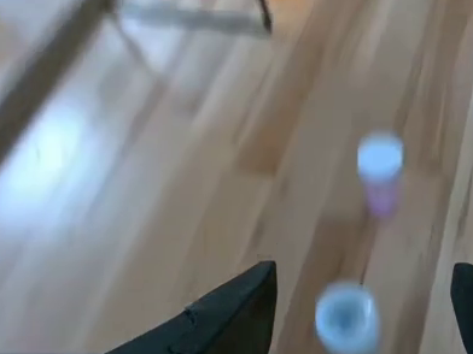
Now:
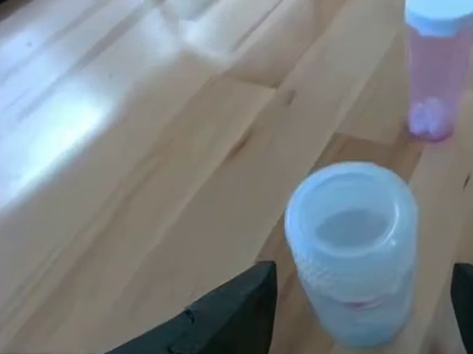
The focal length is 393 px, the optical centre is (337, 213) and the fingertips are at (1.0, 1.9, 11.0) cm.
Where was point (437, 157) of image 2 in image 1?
[388, 226]
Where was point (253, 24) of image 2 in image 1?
[242, 117]
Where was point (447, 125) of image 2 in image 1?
[392, 204]
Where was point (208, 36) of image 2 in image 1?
[212, 131]
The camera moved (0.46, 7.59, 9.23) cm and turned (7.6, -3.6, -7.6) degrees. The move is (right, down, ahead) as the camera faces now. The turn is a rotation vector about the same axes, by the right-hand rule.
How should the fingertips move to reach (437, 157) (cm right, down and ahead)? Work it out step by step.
In image 1: (388, 226)
Lens distortion: small
With the camera's turn undone = (388, 226) rotated by (-7.6, 3.6, 7.6) degrees = (409, 288)
Shift in y = 288 - 157 = 131 px
Pixels from centre = 288 - 213 = 75 px
Depth = (focal length * move down - pixels from centre * move ahead) / shift = (393 * 7.59 - 75 * 9.23) / 131 = (2982.87 - 692.25) / 131 = 2290.62 / 131 = 17.5 cm
Right of the camera = (x - centre x) * depth / focal length = (437 - 337) * 17.5 / 393 = 4.5 cm
Down from the camera = (y - centre y) * depth / focal length = (157 - 213) * 17.5 / 393 = -2.5 cm
From the fingertips = (right, down, depth) - fingertips = (4.5, -2.5, 17.5) - (1.0, 1.9, 11.0) = (3.5, -4.4, 6.5) cm
Between the fingers? no
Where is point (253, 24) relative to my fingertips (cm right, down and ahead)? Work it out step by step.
In image 1: (242, 117)
Lens distortion: small
With the camera's turn undone = (242, 117) rotated by (-7.6, 3.6, 7.6) degrees = (279, 162)
Shift in y = 162 - 24 = 138 px
Pixels from centre = 162 - 213 = -51 px
Depth = (focal length * move down - pixels from centre * move ahead) / shift = (393 * 7.59 - (-51) * 9.23) / 138 = (2982.87 - (-470.73)) / 138 = 3453.6 / 138 = 25.0 cm
Right of the camera ~ -5.3 cm
Down from the camera ~ -12.2 cm
From the fingertips = (right, down, depth) - fingertips = (-5.3, -12.2, 25.0) - (1.0, 1.9, 11.0) = (-6.3, -14.1, 14.0) cm
Between the fingers? no
